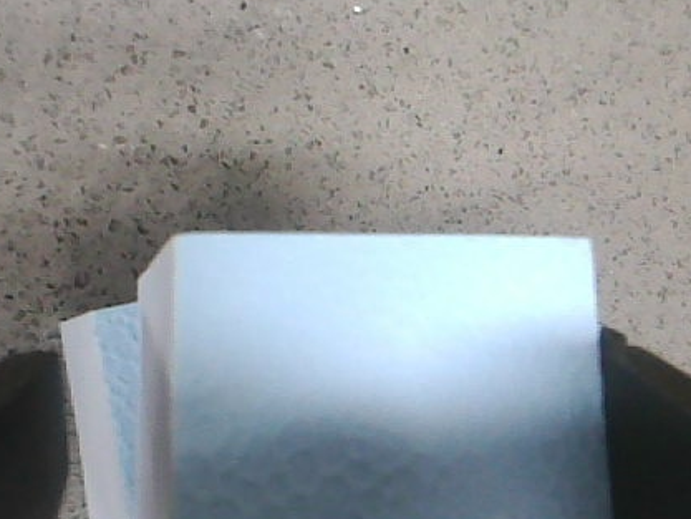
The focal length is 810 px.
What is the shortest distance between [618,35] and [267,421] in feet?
0.824

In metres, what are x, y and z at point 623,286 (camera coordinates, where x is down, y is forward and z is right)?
(0.009, 0.286, 0.096)

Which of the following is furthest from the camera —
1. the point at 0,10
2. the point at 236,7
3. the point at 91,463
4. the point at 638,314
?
the point at 638,314

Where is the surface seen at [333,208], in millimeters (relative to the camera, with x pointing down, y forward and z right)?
(-15, 243, -3)

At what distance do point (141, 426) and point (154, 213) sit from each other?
3.72 inches

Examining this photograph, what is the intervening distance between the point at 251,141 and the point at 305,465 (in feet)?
0.499

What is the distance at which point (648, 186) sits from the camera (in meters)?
0.296

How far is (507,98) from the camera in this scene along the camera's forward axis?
27.5 cm

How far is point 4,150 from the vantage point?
207 mm

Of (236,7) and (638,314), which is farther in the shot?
(638,314)

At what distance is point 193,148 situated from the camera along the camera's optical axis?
22.7 centimetres

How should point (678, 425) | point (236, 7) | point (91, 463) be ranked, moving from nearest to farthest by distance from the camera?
point (678, 425) < point (91, 463) < point (236, 7)

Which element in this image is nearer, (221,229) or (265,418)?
(265,418)

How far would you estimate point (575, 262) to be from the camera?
0.113 m

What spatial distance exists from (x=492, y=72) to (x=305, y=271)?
19.2 centimetres

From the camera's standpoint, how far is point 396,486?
0.099 m

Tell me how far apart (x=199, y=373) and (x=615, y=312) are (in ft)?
0.713

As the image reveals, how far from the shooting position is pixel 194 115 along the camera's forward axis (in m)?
0.229

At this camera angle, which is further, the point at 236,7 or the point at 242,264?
the point at 236,7

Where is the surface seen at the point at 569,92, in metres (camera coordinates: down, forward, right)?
(-0.059, 0.286, 0.079)

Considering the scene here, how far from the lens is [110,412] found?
6.02 inches

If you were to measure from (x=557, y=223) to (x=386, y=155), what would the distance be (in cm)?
6.7

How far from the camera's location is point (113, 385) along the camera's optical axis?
153mm
